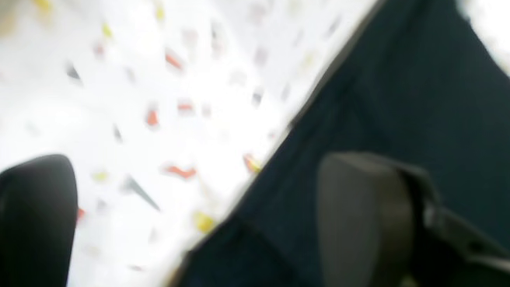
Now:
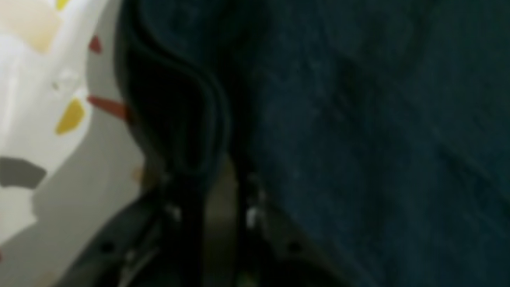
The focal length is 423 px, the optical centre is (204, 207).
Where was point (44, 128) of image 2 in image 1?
out of view
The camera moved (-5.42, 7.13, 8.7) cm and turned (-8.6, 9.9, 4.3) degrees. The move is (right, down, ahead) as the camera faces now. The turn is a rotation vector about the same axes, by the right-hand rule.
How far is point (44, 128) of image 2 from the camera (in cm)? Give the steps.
Same point in image 1: out of view, so can't triangulate
Depth ≈ 10.1 cm
